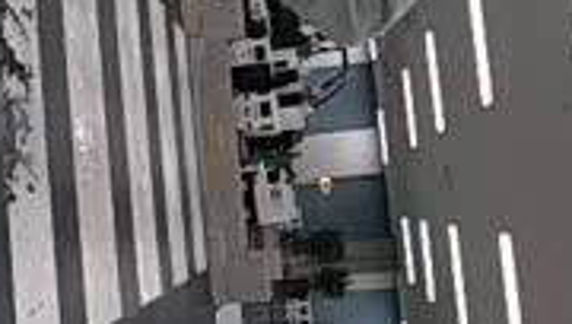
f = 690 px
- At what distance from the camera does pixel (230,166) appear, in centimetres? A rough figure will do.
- 735 centimetres
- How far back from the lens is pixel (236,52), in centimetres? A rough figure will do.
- 905 centimetres
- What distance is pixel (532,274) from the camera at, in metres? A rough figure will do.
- 5.69 metres
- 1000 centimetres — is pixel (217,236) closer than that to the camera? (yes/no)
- Yes
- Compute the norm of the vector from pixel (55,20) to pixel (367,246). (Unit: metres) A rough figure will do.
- 9.76 metres
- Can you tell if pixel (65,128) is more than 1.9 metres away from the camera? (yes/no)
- Yes
